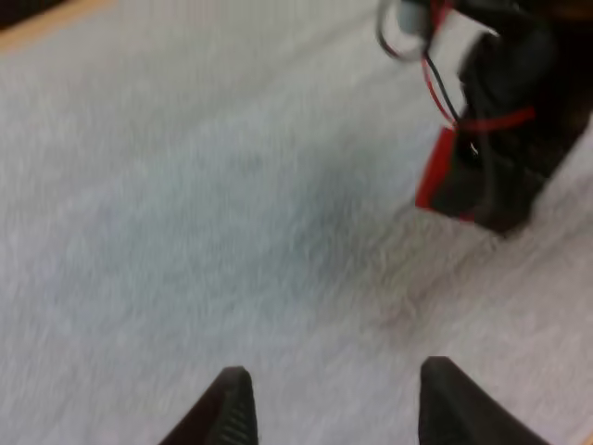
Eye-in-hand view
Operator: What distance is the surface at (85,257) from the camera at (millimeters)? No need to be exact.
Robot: 485 millimetres
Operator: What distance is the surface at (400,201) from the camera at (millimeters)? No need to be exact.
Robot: 504 millimetres
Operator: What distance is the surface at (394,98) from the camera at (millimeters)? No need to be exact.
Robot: 575 millimetres
